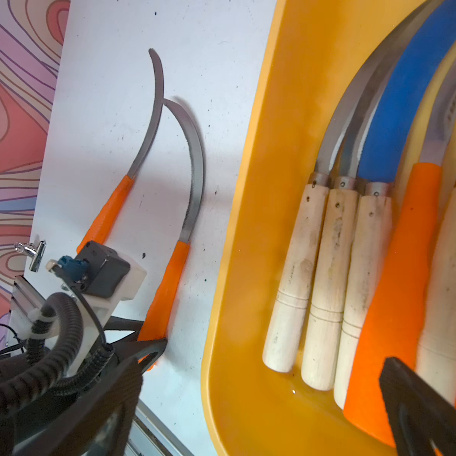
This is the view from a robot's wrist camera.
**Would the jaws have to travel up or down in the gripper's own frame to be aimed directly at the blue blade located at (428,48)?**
Up

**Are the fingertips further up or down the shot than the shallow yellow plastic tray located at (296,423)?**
Up

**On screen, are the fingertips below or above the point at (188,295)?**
Below

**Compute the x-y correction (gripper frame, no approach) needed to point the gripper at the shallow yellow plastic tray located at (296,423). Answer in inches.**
Right 0.8 in / down 3.9 in

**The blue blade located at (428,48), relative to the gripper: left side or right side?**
Right

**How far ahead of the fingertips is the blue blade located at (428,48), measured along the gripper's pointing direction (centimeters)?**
13.5 cm

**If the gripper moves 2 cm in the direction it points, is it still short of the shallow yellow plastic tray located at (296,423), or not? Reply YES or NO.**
YES

